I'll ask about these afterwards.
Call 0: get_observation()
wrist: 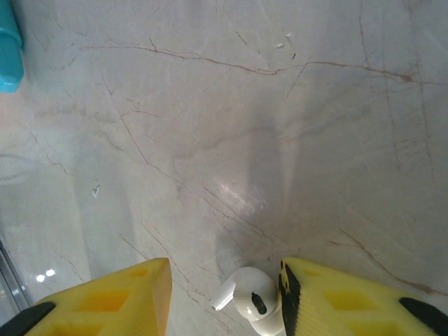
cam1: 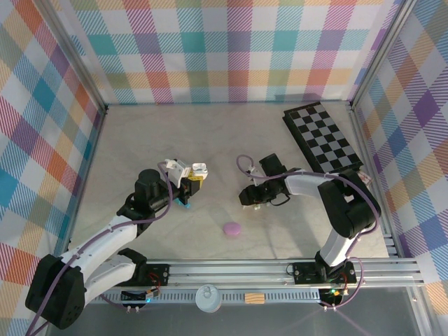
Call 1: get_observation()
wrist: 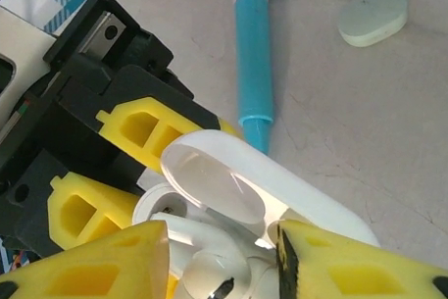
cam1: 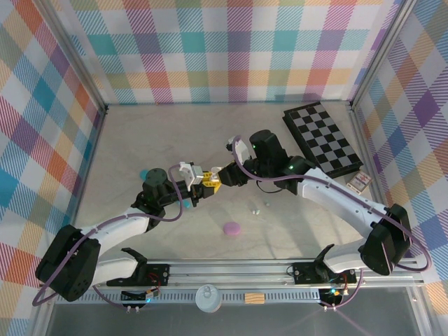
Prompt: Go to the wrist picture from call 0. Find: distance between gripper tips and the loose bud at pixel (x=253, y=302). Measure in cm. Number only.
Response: 1.4

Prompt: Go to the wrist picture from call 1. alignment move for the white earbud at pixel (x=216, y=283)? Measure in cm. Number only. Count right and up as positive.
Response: [-0.1, -0.8]

